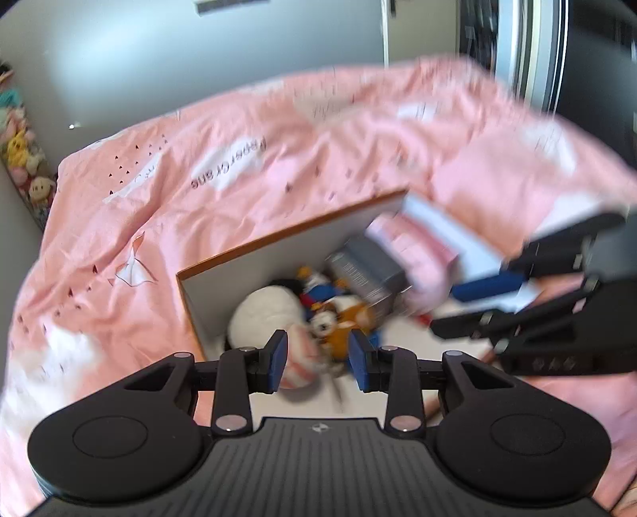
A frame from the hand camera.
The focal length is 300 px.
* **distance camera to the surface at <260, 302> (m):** 0.291
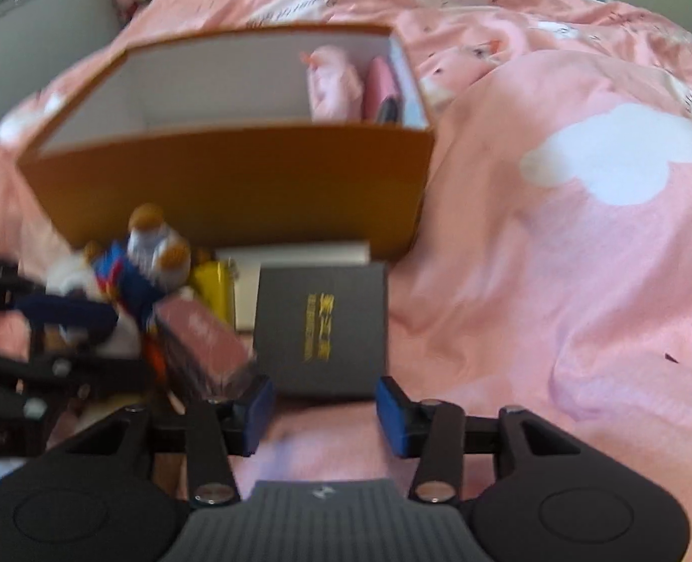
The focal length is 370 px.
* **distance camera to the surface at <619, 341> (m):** 0.159
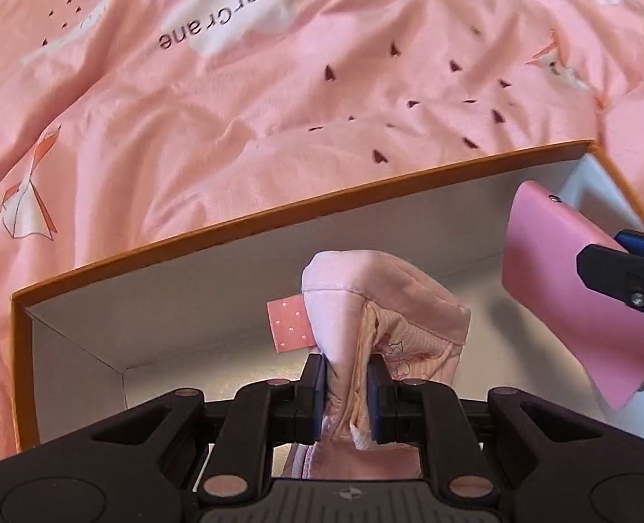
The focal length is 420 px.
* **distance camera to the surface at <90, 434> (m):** 0.069
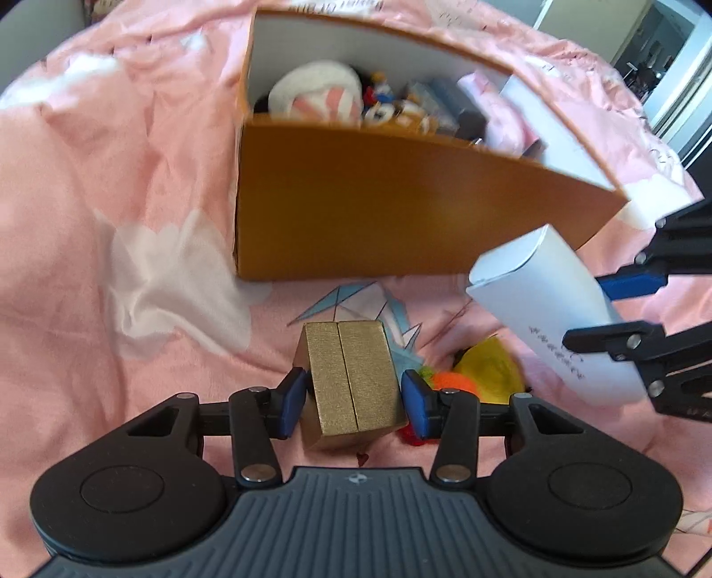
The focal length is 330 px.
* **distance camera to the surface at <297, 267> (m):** 0.195
